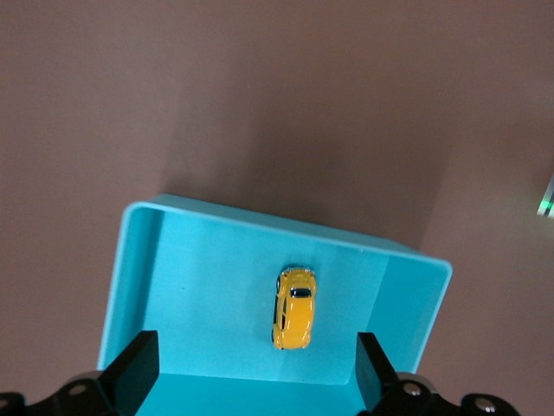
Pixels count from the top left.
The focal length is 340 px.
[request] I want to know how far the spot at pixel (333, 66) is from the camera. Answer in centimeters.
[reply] Around 37.5 centimeters.
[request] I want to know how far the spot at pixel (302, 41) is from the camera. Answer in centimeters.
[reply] Around 36.2 centimeters.
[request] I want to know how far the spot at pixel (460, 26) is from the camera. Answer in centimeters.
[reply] Around 39.6 centimeters.
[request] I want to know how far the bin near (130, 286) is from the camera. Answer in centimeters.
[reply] Around 33.0 centimeters.
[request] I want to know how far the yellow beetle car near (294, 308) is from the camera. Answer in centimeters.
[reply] Around 39.0 centimeters.
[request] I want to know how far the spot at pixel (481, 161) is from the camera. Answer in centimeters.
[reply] Around 44.3 centimeters.
